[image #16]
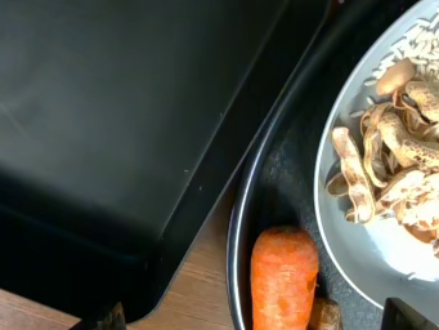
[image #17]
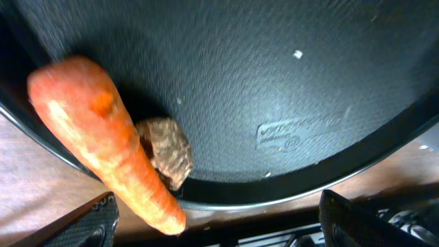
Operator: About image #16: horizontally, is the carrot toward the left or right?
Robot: right
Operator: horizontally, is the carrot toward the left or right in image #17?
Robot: left
